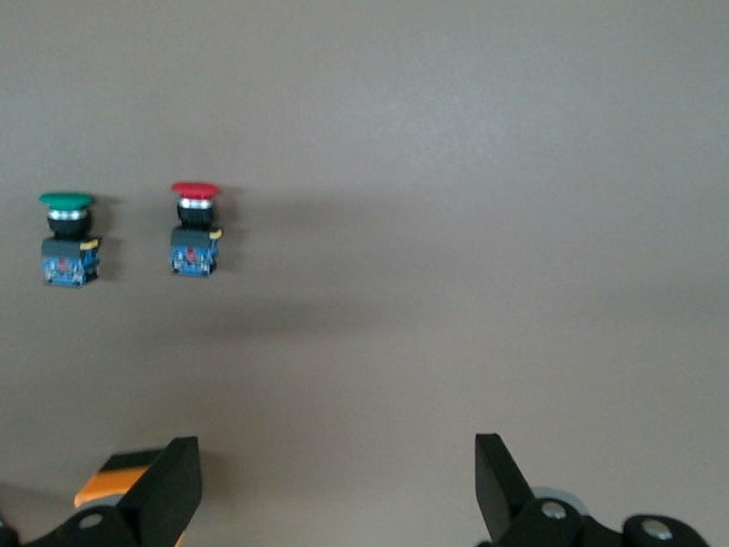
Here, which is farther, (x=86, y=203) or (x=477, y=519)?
(x=477, y=519)

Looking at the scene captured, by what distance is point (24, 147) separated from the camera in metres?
0.405

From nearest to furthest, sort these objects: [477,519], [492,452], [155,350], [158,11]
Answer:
[492,452], [158,11], [155,350], [477,519]

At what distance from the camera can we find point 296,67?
1.284 ft

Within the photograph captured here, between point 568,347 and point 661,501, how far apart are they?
0.215 meters

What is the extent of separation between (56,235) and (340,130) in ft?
0.856

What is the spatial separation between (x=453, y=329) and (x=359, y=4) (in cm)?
29.6

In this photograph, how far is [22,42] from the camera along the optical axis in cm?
38.5

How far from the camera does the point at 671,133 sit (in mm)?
406

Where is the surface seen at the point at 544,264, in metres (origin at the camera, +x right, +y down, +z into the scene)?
(0.167, -0.008, 0.433)

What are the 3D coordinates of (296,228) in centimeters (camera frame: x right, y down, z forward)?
(-6.2, -4.1, 42.4)

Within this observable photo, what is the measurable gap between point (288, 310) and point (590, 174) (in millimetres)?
300

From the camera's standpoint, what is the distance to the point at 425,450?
478 millimetres

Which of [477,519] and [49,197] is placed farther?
[477,519]

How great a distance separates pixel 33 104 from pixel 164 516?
0.412 m

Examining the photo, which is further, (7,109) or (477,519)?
(477,519)

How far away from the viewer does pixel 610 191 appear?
418mm

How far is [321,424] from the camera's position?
0.470 meters

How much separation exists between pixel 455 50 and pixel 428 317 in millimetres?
236

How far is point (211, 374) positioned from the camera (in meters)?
0.457

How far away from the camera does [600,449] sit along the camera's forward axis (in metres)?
0.480

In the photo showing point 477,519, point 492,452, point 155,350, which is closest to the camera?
point 492,452

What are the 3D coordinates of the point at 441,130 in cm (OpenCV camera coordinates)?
(6.7, -12.4, 40.4)
